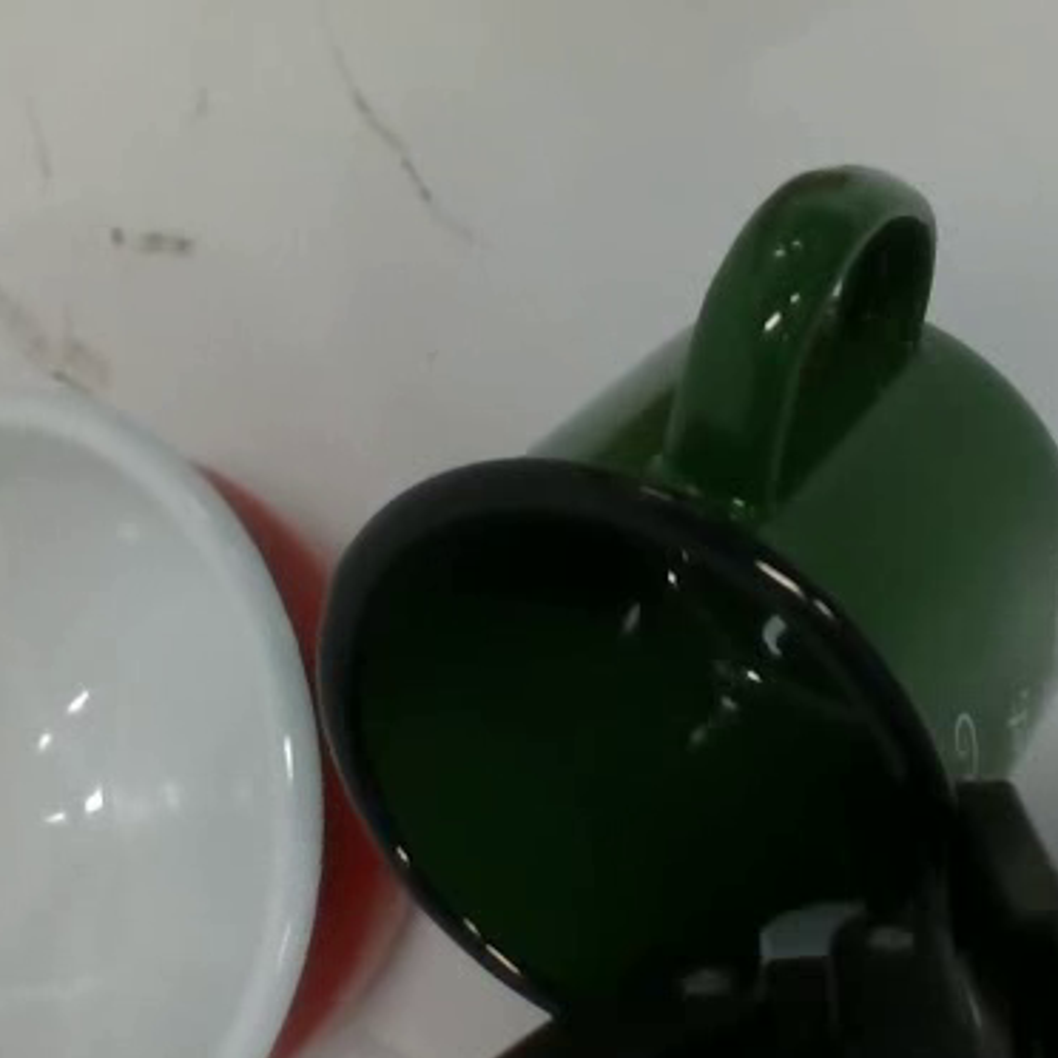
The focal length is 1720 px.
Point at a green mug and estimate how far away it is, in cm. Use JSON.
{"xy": [666, 675], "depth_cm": 25.4}
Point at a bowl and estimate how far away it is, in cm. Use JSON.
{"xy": [41, 752], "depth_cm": 36.8}
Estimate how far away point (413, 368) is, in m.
0.344
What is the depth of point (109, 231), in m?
0.382
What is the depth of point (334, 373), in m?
0.353
